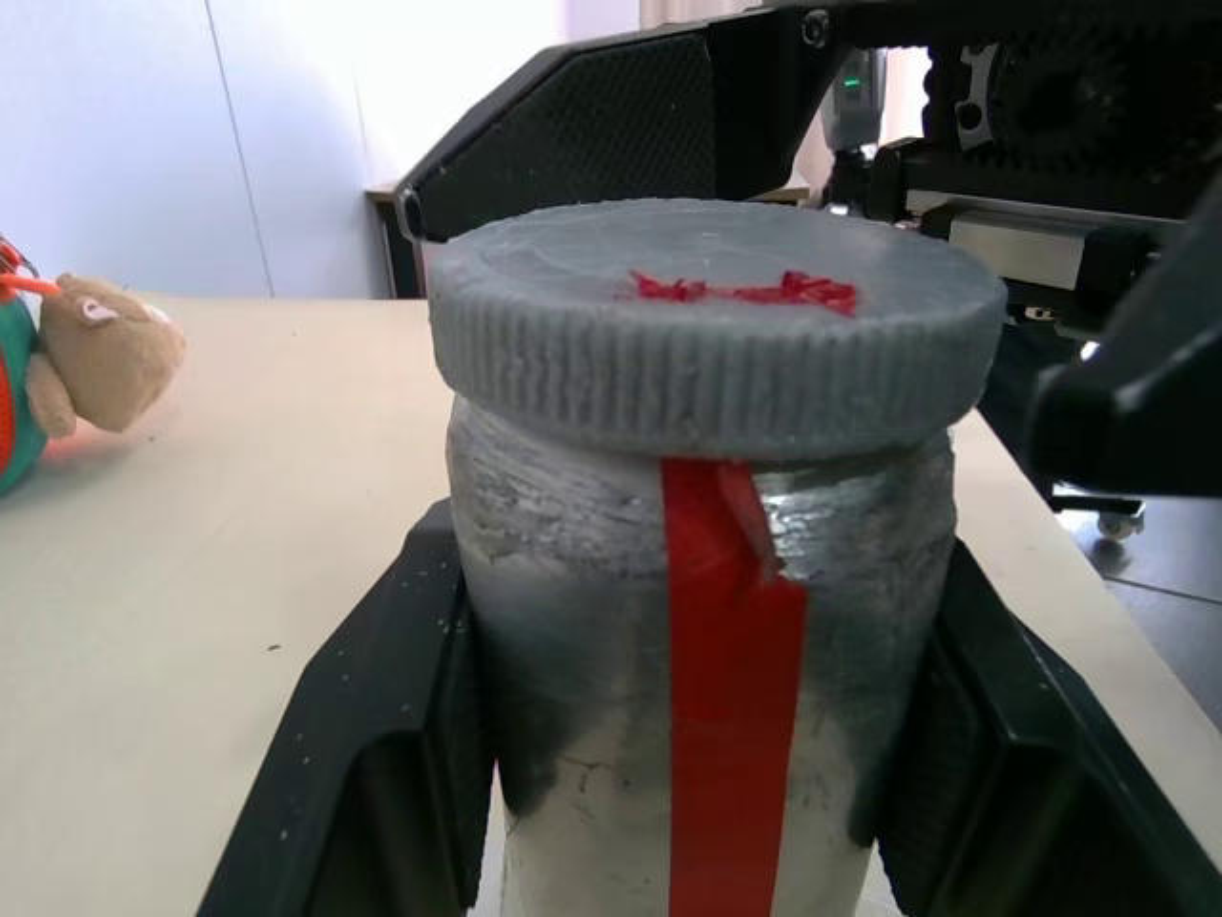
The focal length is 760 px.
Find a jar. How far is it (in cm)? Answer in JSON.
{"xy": [707, 633], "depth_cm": 5.7}
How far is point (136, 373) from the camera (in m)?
0.416
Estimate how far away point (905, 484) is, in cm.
5.9
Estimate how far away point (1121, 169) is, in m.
0.100
